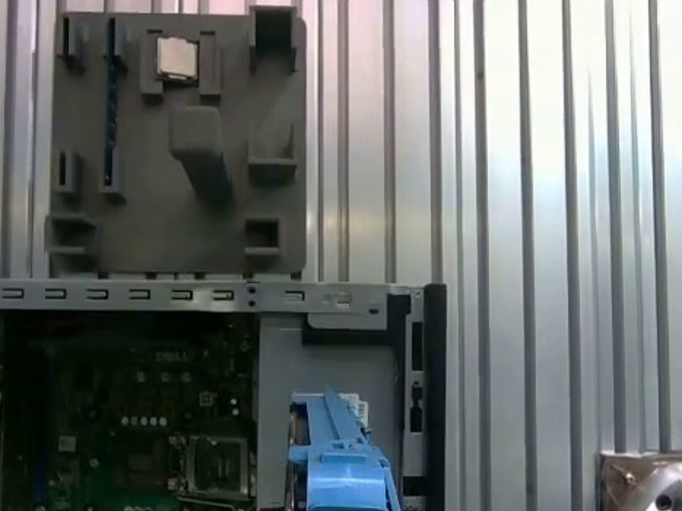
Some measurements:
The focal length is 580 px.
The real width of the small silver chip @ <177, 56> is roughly 33 mm.
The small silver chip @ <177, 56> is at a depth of 472 mm.
